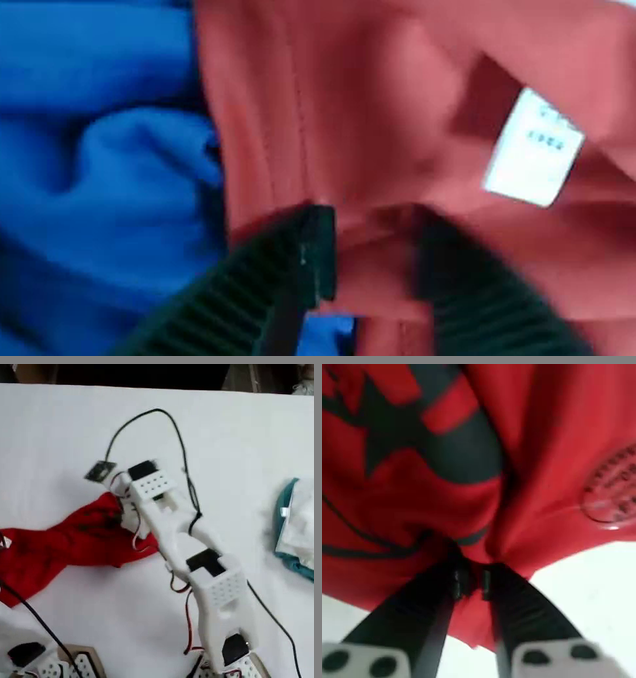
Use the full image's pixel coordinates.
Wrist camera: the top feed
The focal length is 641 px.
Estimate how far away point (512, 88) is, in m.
0.119
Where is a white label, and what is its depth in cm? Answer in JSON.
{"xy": [535, 146], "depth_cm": 12.2}
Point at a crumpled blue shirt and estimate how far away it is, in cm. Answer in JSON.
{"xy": [40, 223], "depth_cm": 11.3}
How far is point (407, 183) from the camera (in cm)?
12.4
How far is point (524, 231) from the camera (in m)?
0.128
